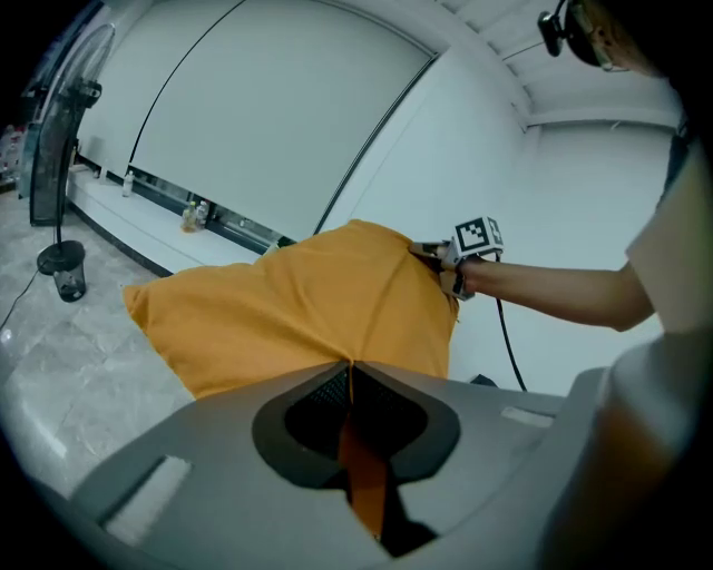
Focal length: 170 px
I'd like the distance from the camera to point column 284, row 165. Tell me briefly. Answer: Looks like 856 mm.
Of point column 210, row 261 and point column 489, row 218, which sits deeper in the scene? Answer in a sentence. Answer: The farther one is point column 210, row 261.
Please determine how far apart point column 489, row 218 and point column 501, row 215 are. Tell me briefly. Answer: Best guess: 1240 mm.
